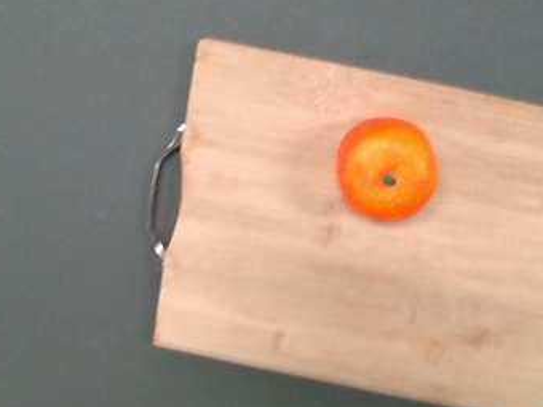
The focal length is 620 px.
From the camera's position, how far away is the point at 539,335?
0.470 meters

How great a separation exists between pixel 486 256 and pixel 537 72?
5.29 inches

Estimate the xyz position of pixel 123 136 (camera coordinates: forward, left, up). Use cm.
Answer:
(46.7, 11.0, 4.9)

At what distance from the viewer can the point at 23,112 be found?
0.467 metres

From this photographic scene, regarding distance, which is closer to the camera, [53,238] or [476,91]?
[476,91]

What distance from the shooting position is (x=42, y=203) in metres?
0.482

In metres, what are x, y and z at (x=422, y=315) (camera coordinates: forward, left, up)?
(0.472, -0.116, -0.086)

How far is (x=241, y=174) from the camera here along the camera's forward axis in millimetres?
456

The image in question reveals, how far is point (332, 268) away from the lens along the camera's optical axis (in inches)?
18.44

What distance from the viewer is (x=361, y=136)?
40.3 cm

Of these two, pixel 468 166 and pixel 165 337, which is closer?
pixel 468 166

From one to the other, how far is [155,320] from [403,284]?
199 millimetres

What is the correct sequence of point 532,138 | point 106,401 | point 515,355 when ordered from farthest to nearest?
point 106,401 → point 515,355 → point 532,138

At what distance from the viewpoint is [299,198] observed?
0.458 meters

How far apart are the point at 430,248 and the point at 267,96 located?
16.3 cm

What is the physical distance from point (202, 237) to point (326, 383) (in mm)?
161

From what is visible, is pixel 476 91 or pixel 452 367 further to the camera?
pixel 452 367

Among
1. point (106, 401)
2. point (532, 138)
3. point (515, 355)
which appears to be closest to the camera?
point (532, 138)

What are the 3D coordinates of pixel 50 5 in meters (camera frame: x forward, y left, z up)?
(0.450, 0.157, 0.140)

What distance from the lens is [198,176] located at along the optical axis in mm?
459

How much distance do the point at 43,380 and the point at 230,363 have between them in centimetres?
16.3

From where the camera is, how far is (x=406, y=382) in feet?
1.592

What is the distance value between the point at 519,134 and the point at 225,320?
0.256 meters
